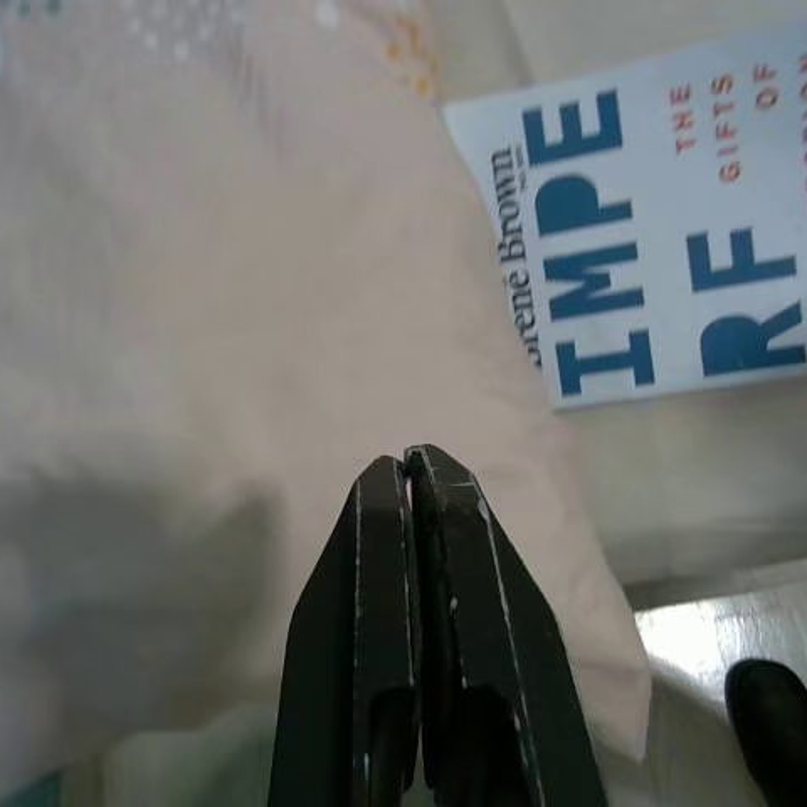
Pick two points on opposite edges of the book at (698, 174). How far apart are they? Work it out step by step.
Real span ≈ 14.7 cm
Endpoints: (667, 56), (753, 381)
Apparent span = sqrt((753 - 667)^2 + (381 - 56)^2) = 336 px
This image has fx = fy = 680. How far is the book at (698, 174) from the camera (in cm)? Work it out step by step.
Distance from the camera = focal length * real span / apparent span = 680 * 14.7 / 336 = 29.8 cm
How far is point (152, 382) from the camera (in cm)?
22.3
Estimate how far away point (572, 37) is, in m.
0.368
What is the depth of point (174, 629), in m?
0.222
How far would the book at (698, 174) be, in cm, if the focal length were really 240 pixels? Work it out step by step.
Distance from the camera = focal length * real span / apparent span = 240 * 14.7 / 336 = 10.5 cm
